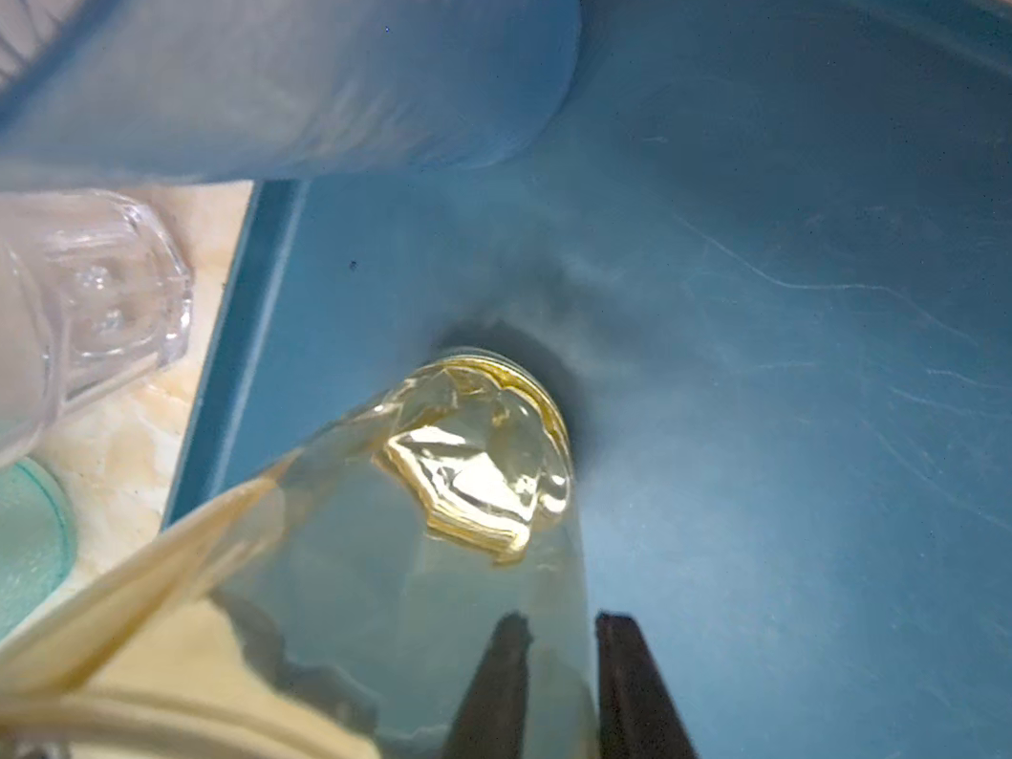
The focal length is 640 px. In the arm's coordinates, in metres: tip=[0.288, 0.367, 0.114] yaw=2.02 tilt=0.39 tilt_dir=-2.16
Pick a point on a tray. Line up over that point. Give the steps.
Tray: pixel (999, 357)
Going straight down, the gripper lands at: (625, 450)
Offset right in the picture ≈ 0.096 m
Offset up in the picture ≈ 0.030 m
Picture right, in the arm's axes = (cos(yaw), sin(yaw)) = (cos(2.02), sin(2.02)) = (-0.434, 0.901)
Picture up, in the arm's axes = (-sin(yaw), cos(yaw)) = (-0.901, -0.434)
Move = offset right * picture right + offset up * picture up = 0.096 * (-0.434, 0.901) + 0.030 * (-0.901, -0.434) = (-0.069, 0.073) m
Goal = tip + move = (0.288, 0.367) + (-0.069, 0.073) = (0.219, 0.440) m
Length of the move = sqrt((-0.069)^2 + 0.073^2) = 0.100 m
Lined up before the move (within 0.02 m)? 0.100 >= 0.02, so no
